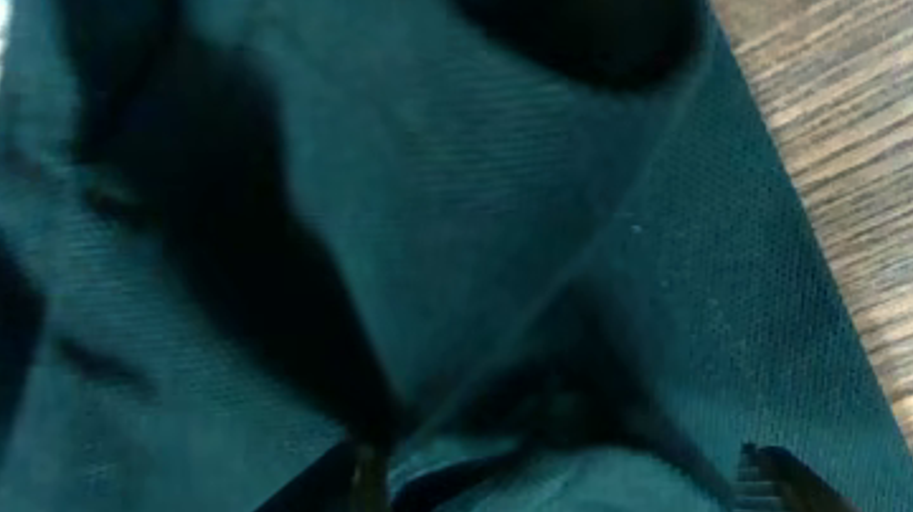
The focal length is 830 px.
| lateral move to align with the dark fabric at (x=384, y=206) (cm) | 2.4 to the left |
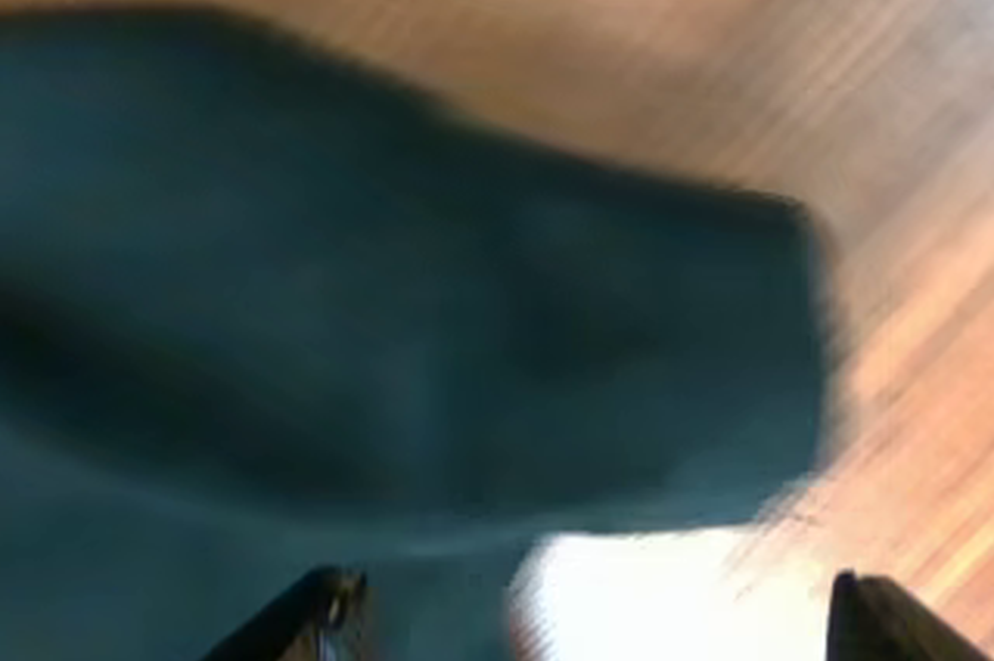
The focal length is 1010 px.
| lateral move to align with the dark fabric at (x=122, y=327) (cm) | 6.4 to the left |
